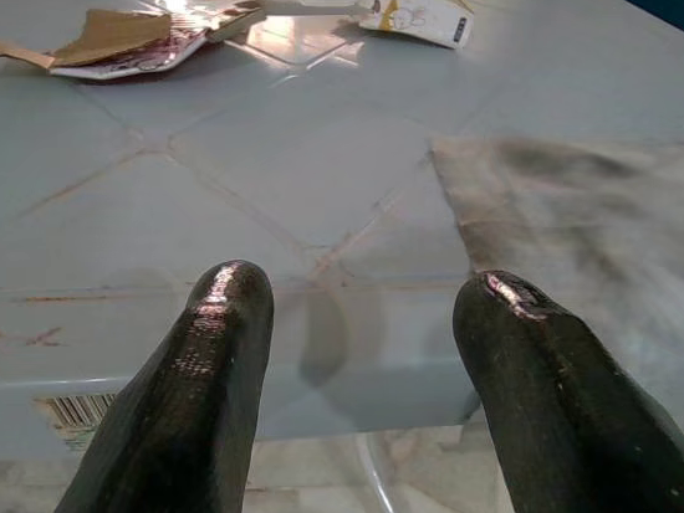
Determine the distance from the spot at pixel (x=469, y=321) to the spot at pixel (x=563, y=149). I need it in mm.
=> 178 millimeters
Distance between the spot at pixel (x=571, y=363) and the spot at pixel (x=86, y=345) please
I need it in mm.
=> 132 millimeters
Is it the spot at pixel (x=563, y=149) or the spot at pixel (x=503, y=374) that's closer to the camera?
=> the spot at pixel (x=503, y=374)
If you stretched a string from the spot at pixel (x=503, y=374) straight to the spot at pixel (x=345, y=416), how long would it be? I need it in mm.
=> 82 millimeters
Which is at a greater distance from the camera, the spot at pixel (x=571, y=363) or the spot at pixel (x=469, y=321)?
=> the spot at pixel (x=469, y=321)
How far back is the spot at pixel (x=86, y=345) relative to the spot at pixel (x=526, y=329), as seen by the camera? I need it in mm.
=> 68 millimeters
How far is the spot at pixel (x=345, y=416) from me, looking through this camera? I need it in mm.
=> 155 millimeters
